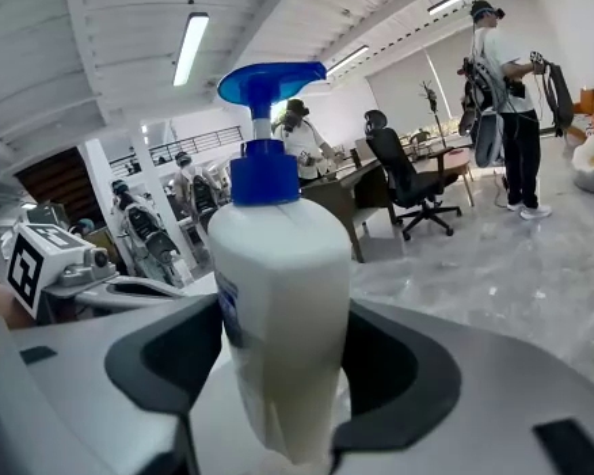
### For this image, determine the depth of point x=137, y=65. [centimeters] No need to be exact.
155 centimeters

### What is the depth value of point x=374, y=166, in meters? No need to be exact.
1.86 meters

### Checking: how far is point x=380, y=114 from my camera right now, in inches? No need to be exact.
54 inches

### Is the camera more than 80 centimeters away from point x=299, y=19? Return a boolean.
true

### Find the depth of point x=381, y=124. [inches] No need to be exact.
56 inches

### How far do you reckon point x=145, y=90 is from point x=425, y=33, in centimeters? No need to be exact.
565 centimeters

